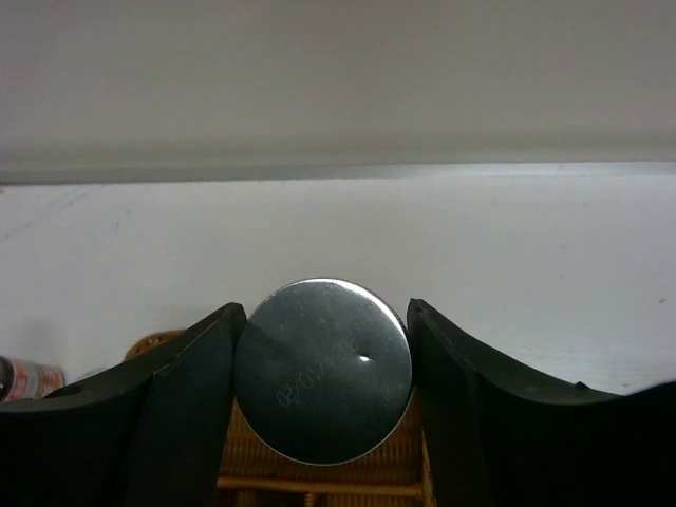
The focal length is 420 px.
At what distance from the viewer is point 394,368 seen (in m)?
0.12

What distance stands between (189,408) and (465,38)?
35.6cm

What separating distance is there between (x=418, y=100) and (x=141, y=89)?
0.29 m

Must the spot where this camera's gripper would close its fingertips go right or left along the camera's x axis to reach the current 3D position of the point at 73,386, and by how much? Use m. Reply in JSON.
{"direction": "left", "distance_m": 0.045}

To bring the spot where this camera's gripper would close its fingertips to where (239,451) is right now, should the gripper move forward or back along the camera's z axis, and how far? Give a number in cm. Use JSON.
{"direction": "forward", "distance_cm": 23.2}

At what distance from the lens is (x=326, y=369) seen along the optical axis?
0.13 metres

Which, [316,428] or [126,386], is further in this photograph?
[316,428]

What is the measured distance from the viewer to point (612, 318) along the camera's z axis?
1.262ft

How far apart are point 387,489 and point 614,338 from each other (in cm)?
24.8

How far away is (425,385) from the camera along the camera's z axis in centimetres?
12.4

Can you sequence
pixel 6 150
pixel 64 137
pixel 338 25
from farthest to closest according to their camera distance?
pixel 6 150, pixel 64 137, pixel 338 25

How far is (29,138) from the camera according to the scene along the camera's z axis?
55.9 cm

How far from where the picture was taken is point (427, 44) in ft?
1.15

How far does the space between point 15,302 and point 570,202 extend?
676mm

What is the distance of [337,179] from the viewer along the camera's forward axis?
20.09 inches

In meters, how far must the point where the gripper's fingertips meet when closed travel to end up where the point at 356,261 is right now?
0.31

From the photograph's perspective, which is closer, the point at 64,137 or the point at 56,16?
the point at 56,16

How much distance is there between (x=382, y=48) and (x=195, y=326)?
1.067 feet

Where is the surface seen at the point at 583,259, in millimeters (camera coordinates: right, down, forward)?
(244, 2, 413)

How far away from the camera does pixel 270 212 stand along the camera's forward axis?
506 mm

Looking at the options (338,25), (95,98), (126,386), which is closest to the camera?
(126,386)

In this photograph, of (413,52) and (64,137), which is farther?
(64,137)

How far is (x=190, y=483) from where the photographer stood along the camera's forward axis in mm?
96

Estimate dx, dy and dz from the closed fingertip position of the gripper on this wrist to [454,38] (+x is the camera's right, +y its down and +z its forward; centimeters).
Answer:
(10.1, -20.1, 19.4)

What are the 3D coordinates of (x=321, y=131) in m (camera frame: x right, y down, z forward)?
(-0.021, -0.145, 0.479)

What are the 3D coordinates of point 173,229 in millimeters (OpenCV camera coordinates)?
(-210, -35, 523)

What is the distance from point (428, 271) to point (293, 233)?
16.2 centimetres
